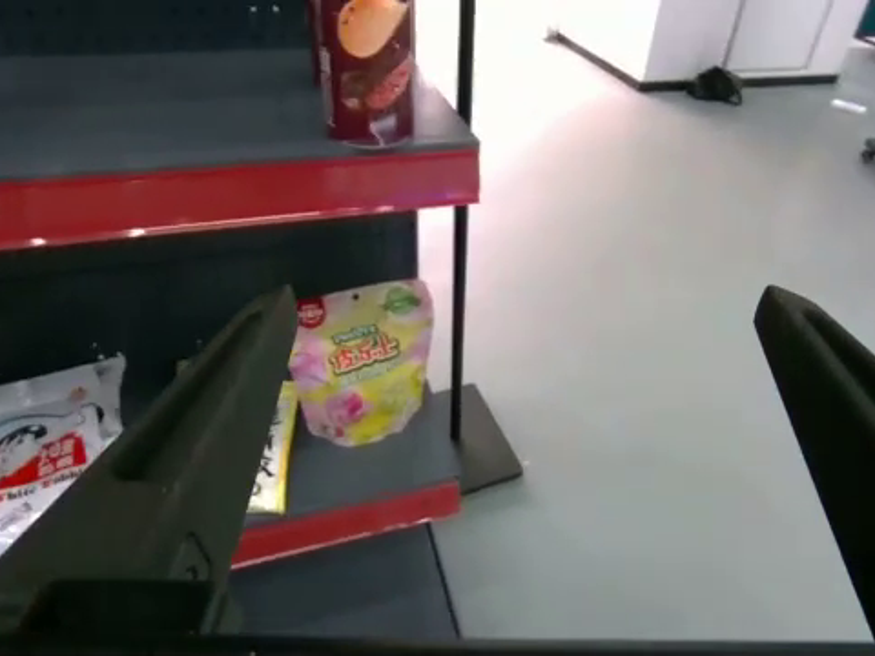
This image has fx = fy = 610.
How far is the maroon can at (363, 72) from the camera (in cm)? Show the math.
Real size ≈ 6.2 cm
Edge pixels: (322, 74), (415, 71)
Size in pixels = sqrt((415 - 322)^2 + (74 - 71)^2) = 93 px
Depth = focal length * real size / size in pixels = 610 * 6.2 / 93 = 40.7 cm
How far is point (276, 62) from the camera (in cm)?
59.2
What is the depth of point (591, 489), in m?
1.327
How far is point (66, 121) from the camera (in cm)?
45.0
